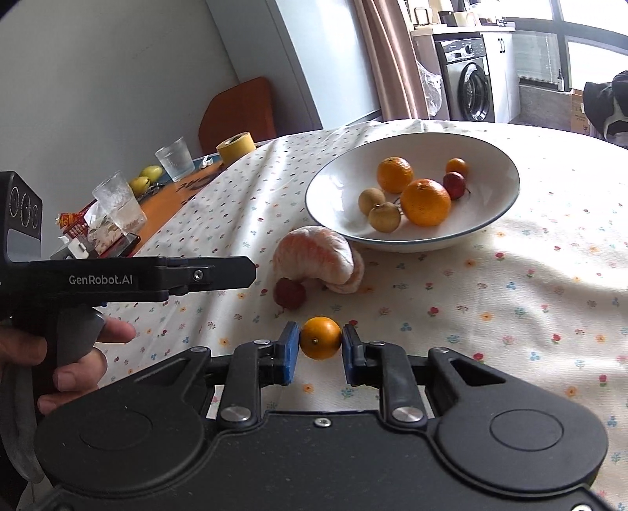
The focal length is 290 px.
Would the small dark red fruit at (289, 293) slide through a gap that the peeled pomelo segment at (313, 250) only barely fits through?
yes
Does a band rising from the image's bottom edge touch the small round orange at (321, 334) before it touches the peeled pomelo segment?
yes
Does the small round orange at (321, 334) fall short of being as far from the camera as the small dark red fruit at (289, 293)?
yes
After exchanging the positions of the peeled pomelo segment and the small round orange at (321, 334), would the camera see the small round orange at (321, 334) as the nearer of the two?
no
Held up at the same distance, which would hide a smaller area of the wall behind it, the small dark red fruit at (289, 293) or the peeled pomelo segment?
the small dark red fruit
